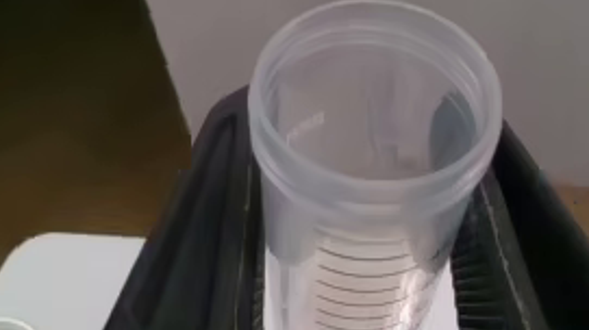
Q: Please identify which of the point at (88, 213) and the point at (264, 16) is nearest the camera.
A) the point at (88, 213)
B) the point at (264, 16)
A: B) the point at (264, 16)
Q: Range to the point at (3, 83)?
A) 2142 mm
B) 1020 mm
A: A) 2142 mm
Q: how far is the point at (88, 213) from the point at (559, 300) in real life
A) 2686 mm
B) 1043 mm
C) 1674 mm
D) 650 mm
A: C) 1674 mm
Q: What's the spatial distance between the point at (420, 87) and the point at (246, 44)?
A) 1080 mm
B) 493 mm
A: A) 1080 mm
